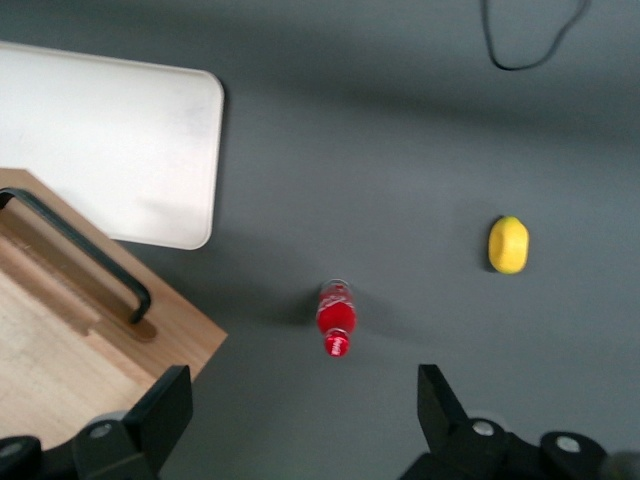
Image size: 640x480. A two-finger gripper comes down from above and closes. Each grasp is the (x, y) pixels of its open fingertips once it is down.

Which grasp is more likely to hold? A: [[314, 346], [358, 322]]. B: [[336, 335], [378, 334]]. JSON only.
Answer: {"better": "A", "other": "finger_hits_object"}

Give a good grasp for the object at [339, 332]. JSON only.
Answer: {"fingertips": [[315, 335], [357, 335]]}

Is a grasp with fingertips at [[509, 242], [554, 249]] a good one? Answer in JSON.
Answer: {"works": false, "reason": "finger_hits_object"}

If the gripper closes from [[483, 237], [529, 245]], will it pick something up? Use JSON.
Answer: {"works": true}

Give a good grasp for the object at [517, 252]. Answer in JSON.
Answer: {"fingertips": [[483, 241], [529, 249]]}

